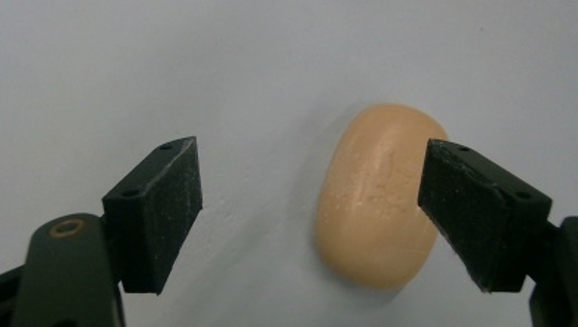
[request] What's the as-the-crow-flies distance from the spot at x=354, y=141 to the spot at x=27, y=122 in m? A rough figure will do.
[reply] 0.18 metres.
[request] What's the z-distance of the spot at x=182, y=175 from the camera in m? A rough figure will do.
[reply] 0.09 metres.
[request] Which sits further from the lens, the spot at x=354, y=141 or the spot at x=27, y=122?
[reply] The spot at x=27, y=122.
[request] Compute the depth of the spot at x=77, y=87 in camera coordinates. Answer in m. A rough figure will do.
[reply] 0.19 metres.
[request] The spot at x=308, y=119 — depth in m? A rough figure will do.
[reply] 0.18 metres.
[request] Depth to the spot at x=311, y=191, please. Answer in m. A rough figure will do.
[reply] 0.17 metres.
